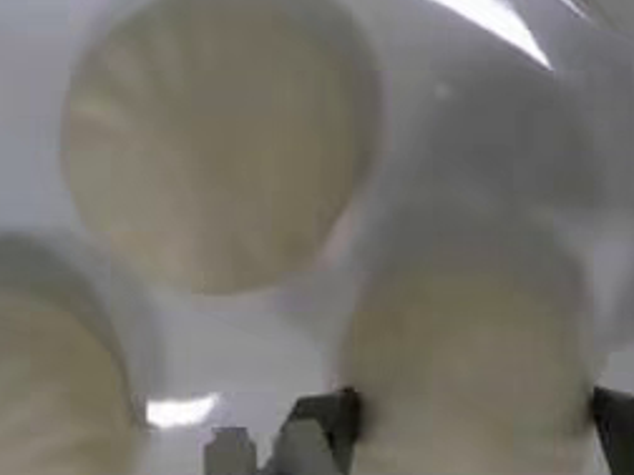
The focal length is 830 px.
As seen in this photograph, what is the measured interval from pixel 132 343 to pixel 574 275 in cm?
13.0

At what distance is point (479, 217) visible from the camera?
24.0 cm

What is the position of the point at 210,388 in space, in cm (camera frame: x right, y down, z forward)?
(-3.0, 4.4, 25.0)

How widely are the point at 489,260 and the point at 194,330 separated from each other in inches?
3.49

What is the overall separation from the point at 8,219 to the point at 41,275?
0.02m

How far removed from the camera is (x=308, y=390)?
248 mm

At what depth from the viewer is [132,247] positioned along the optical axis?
0.795 feet

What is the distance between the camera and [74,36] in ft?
0.79

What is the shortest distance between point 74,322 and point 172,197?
0.04m

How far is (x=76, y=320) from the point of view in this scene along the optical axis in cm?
24.6

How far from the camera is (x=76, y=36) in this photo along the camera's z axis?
241 mm

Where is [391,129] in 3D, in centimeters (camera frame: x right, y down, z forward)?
(2.2, -3.2, 24.0)

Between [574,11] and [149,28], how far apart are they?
11.9cm

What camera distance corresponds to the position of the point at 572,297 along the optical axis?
23.5cm

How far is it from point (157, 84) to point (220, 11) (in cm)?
2.7

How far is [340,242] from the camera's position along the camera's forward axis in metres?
0.25

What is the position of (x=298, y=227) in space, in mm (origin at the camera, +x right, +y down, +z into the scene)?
(-4, -3, 239)

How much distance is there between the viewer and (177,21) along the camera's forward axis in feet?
0.78
